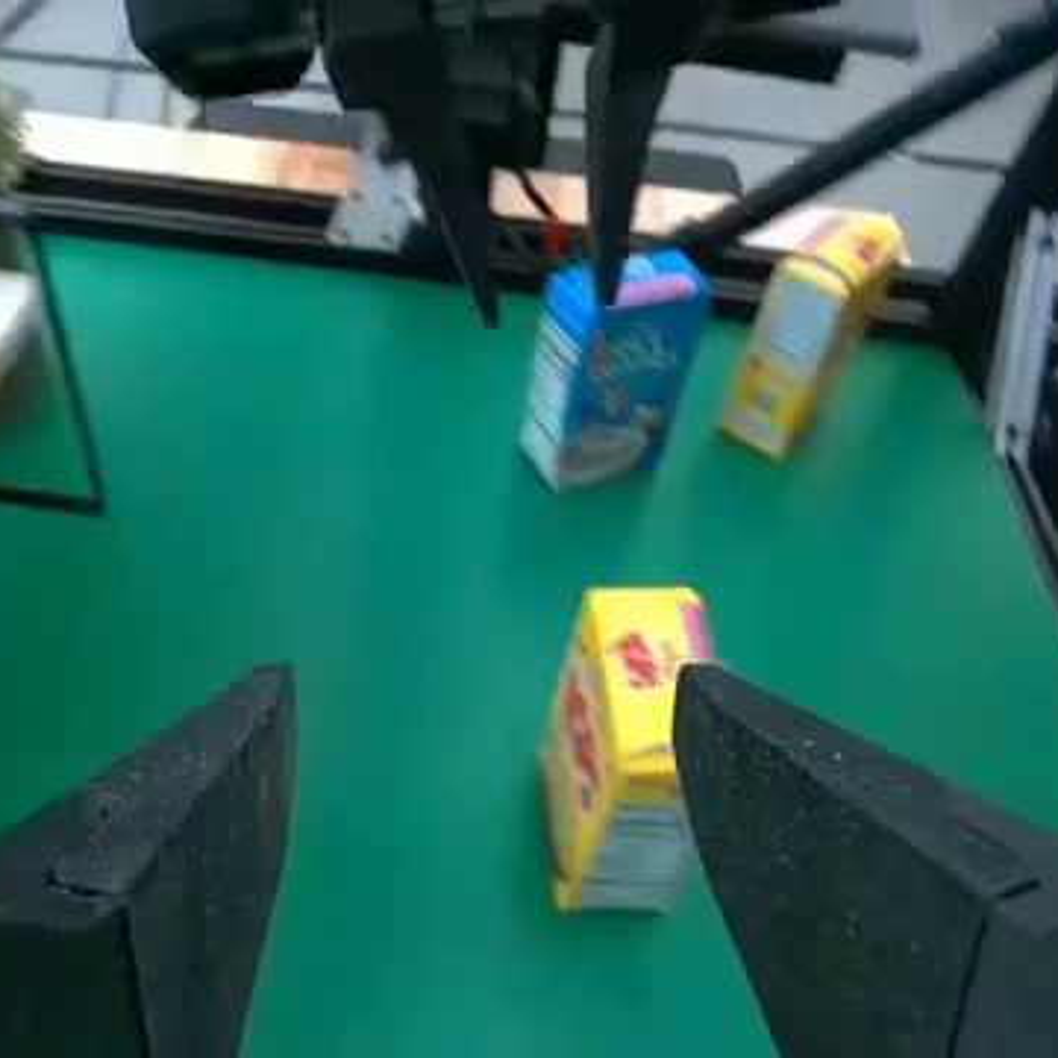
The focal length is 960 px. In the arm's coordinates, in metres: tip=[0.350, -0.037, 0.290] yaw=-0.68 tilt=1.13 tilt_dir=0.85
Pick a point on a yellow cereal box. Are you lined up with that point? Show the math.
Yellow cereal box: pixel (606, 762)
Spot straight below the gripper: below the image
Error right in the image ~ 0.072 m
Error up in the image ~ 0.105 m
Image right, in the arm's axes = (cos(yaw), sin(yaw)) = (cos(-0.68), sin(-0.68)) = (0.778, -0.629)
Image up, in the arm's axes = (-sin(yaw), cos(yaw)) = (0.629, 0.778)
Move = error right * image right + error up * image up = 0.072 * (0.778, -0.629) + 0.105 * (0.629, 0.778) = (0.122, 0.036) m
Goal = tip + move = (0.350, -0.037) + (0.122, 0.036) = (0.472, -0.001) m
Distance to move = sqrt(0.122**2 + 0.036**2) = 0.127 m
Lined up (within 0.02 m)? 0.127 >= 0.02, so no
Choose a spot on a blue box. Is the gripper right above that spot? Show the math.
Blue box: pixel (612, 362)
Spot straight below the gripper: below the image
Error right in the image ~ 0.110 m
Error up in the image ~ 0.337 m
Image right, in the arm's axes = (cos(yaw), sin(yaw)) = (cos(-0.68), sin(-0.68)) = (0.778, -0.629)
Image up, in the arm's axes = (-sin(yaw), cos(yaw)) = (0.629, 0.778)
Move = error right * image right + error up * image up = 0.110 * (0.778, -0.629) + 0.337 * (0.629, 0.778) = (0.298, 0.193) m
Goal = tip + move = (0.350, -0.037) + (0.298, 0.193) = (0.648, 0.156) m
Distance to move = sqrt(0.298**2 + 0.193**2) = 0.355 m
Lined up (within 0.02 m)? 0.355 >= 0.02, so no
